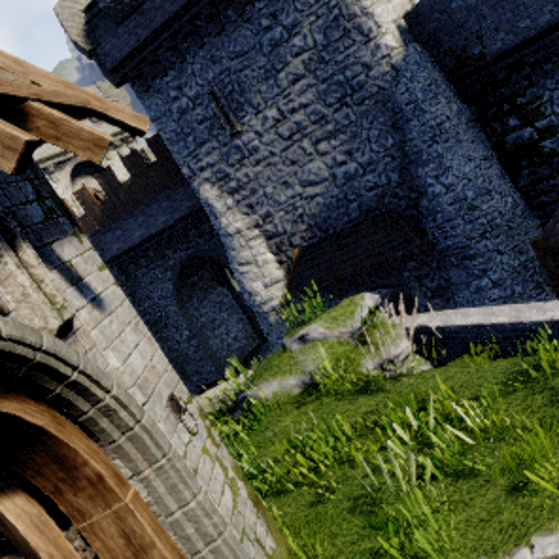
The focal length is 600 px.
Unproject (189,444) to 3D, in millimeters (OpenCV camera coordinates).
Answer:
(-765, 1440, 5363)

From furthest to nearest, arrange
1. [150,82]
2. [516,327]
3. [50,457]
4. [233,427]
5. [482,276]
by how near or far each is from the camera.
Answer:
1. [150,82]
2. [482,276]
3. [233,427]
4. [516,327]
5. [50,457]

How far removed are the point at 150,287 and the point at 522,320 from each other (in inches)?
1019

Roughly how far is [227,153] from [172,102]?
276cm

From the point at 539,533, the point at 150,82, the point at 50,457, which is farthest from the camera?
the point at 150,82

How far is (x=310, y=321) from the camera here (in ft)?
35.2

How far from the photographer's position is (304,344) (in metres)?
10.8

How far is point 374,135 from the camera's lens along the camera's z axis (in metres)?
19.3

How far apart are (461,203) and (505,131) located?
3167 mm

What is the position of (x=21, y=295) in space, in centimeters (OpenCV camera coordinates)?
(-170, 10, 414)

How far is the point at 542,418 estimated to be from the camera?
6309 mm

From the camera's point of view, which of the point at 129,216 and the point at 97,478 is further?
the point at 129,216

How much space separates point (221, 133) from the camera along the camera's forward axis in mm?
22038

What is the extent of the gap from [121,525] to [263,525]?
79.2 inches

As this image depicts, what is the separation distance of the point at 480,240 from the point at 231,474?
47.6 ft

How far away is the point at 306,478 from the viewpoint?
304 inches

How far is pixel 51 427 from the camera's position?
3914 mm

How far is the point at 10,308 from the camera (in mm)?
4075

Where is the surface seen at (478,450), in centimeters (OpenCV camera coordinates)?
(214, 181, 633)

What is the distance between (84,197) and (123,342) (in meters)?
27.0

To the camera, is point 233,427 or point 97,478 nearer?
point 97,478

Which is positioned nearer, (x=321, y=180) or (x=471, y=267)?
(x=471, y=267)

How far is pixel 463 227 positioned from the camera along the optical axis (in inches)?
727
